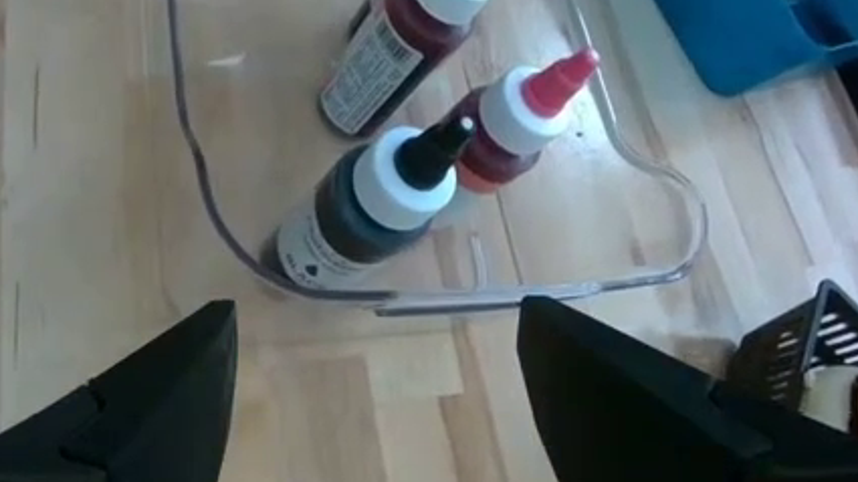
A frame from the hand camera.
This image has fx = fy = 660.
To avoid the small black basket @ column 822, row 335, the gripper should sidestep left.
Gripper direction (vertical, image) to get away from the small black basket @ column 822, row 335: up.
